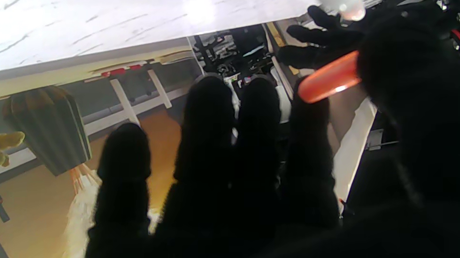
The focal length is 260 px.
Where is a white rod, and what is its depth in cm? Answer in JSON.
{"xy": [151, 71], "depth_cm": 79.5}
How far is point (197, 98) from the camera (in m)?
0.105
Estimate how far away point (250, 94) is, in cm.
11.5
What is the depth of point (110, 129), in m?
0.655
